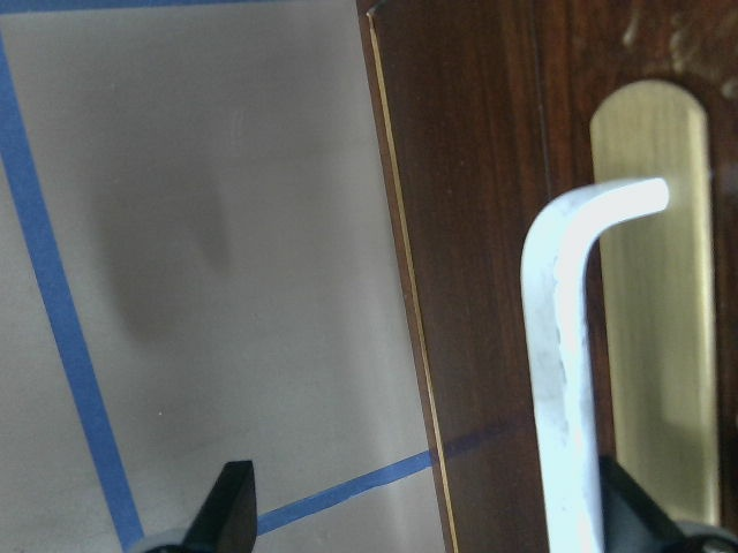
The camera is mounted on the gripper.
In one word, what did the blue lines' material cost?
Unknown.

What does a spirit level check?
It checks whether a surface is level or upright.

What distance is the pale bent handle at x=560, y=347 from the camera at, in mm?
113 millimetres

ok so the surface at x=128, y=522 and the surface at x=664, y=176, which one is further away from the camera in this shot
the surface at x=128, y=522

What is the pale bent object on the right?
It is a whitish handle in front of a gold-coloured plate.

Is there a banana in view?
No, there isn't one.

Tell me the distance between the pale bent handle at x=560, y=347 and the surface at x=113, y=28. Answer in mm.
205 millimetres

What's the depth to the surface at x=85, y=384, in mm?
222 millimetres

